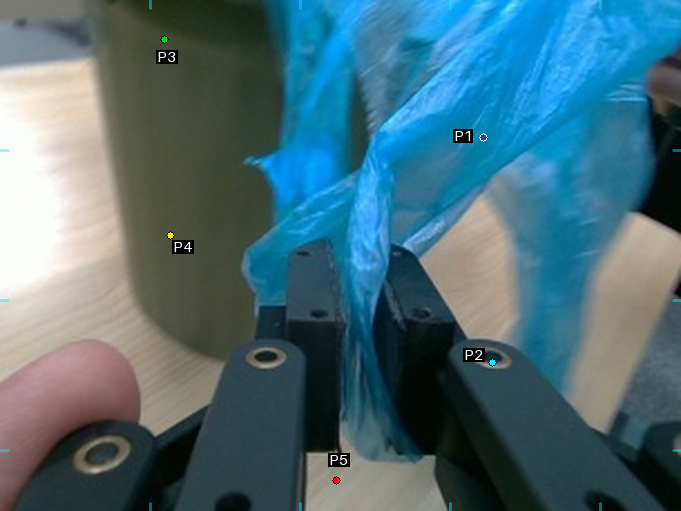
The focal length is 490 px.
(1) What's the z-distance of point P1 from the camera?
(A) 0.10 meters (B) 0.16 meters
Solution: A
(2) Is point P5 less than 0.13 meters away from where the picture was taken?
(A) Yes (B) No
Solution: B
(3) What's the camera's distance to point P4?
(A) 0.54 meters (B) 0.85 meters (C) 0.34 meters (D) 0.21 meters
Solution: D
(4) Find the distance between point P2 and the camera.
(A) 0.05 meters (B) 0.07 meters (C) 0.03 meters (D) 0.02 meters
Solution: B
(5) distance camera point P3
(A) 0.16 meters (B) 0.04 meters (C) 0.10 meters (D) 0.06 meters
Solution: A
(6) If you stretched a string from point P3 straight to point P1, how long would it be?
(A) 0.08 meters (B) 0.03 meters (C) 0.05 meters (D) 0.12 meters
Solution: D
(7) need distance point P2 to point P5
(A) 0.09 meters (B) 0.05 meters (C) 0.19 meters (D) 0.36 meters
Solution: C
